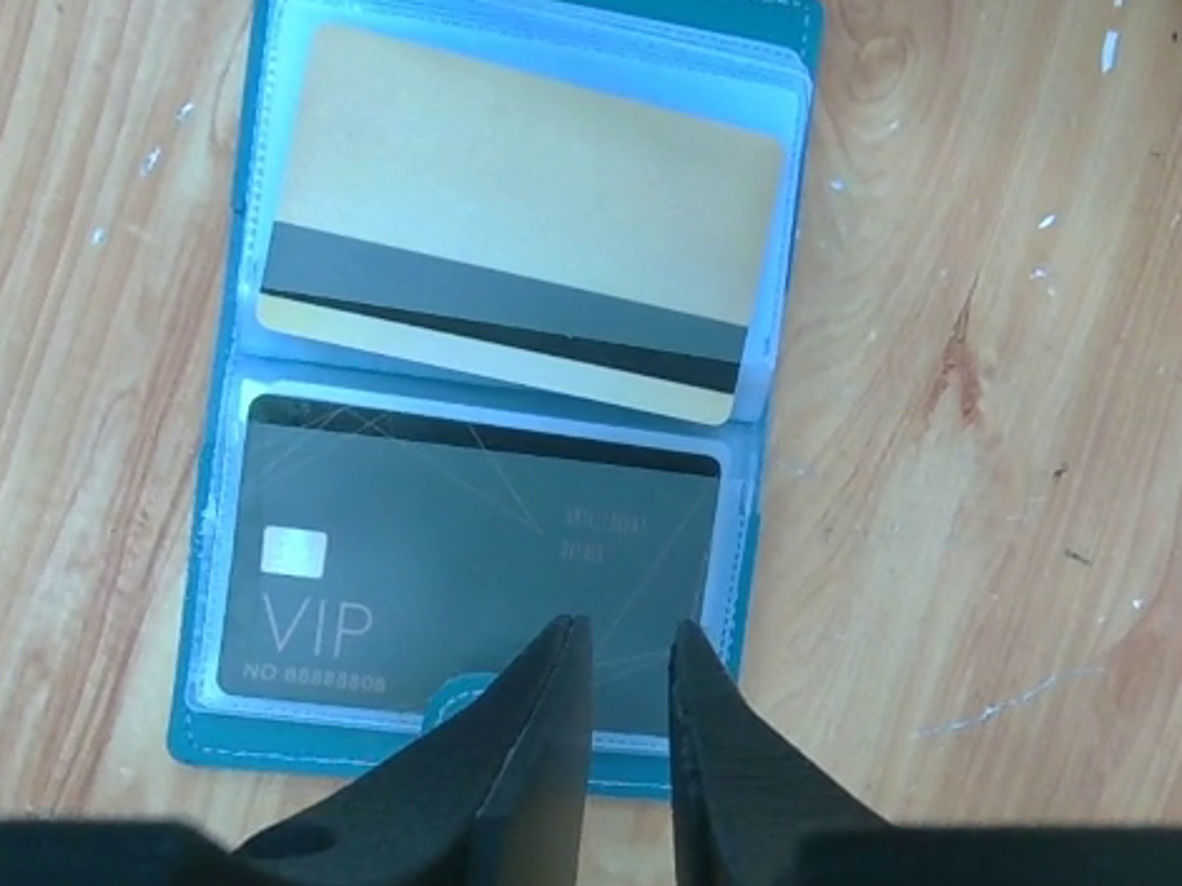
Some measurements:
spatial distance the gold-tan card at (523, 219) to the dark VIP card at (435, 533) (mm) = 58
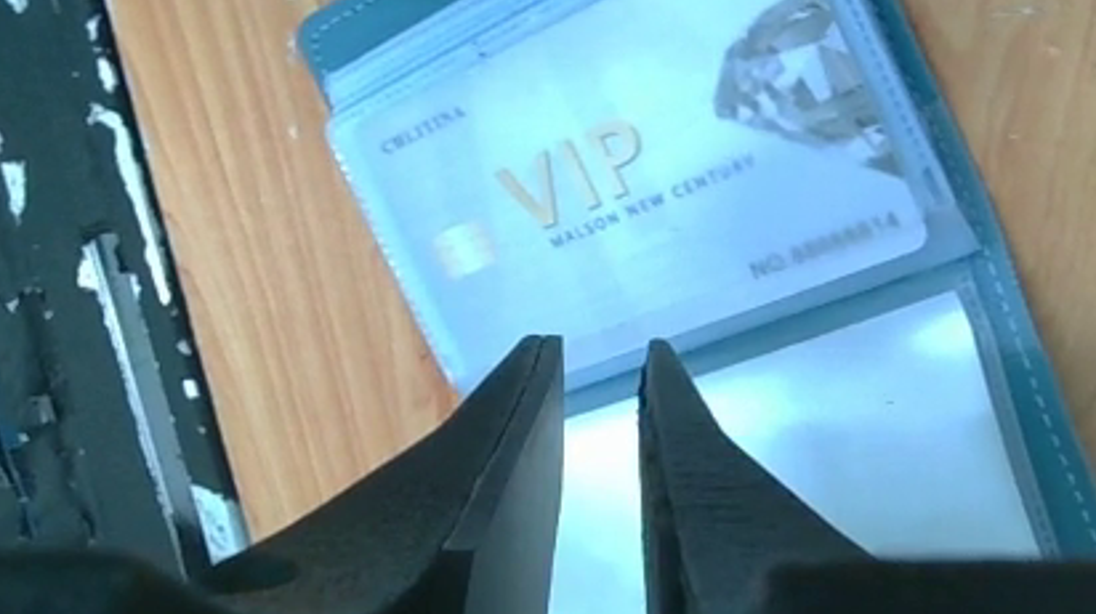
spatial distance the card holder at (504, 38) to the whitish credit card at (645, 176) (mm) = 32
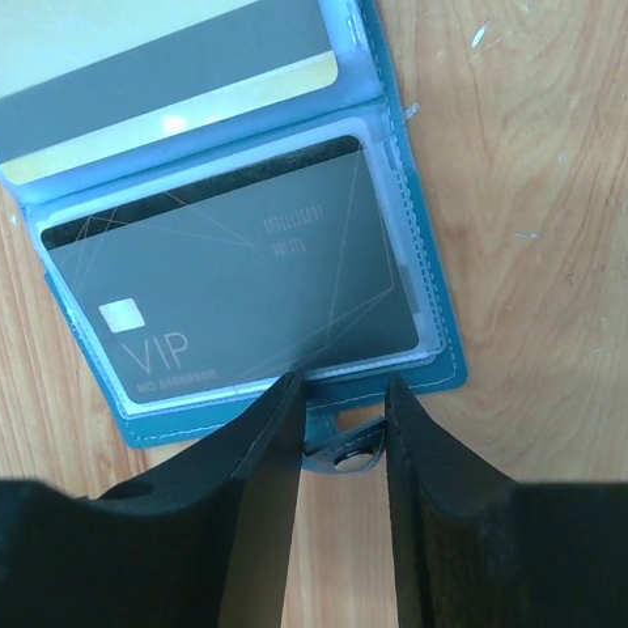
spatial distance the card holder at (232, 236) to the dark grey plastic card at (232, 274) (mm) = 10
